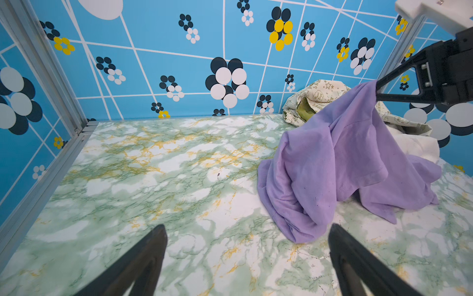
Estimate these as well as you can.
Query: how much to nudge the hand left or right for the plain lilac-purple soft cloth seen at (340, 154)
Result: Right: 176 mm.
Query: Along the gripper's axis, how far is the plain lilac-purple soft cloth ahead of the jaws?
Result: 193 mm.
